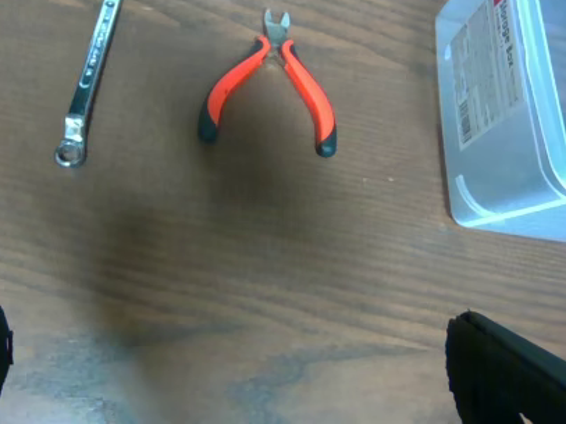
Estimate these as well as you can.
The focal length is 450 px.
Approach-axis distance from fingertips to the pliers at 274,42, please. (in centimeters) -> 24.1
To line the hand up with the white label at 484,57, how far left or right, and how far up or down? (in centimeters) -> right by 13.2 and up by 2.5
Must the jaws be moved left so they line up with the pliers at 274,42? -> No
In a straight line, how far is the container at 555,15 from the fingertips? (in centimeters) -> 37.0
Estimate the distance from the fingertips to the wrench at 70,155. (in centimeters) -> 19.0
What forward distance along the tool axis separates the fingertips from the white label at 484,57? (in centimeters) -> 16.3
